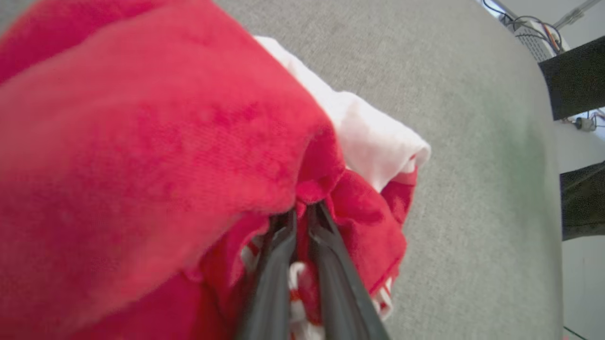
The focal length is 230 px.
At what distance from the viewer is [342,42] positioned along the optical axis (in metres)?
0.164

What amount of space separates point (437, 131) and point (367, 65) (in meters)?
0.067

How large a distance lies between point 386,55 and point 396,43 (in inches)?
0.81

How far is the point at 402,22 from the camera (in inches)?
7.70

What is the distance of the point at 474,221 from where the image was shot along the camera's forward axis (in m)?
0.146

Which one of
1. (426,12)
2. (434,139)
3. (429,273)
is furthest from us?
(426,12)

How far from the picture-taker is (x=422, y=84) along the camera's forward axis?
0.173 m

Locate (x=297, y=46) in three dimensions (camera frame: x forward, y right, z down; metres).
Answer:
(0.151, -0.002, -0.076)

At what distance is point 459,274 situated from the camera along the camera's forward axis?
0.425ft

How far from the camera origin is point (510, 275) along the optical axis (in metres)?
0.147

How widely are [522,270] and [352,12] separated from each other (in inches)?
8.83

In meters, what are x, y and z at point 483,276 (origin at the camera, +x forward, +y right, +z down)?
(0.136, 0.110, 0.068)

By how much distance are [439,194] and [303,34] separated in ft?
0.443

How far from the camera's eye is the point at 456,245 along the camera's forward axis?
0.134m

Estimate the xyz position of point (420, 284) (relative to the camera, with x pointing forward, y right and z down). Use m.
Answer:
(0.119, 0.061, 0.062)

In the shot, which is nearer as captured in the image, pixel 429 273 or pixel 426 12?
pixel 429 273

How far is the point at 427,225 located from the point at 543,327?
0.128 meters

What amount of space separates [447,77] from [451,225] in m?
0.123

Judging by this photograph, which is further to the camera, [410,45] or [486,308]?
[410,45]

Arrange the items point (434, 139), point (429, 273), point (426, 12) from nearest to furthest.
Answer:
point (429, 273), point (434, 139), point (426, 12)

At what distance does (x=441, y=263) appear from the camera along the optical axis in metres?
0.127

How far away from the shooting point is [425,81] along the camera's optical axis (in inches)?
6.88

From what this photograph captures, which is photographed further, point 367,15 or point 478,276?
point 367,15
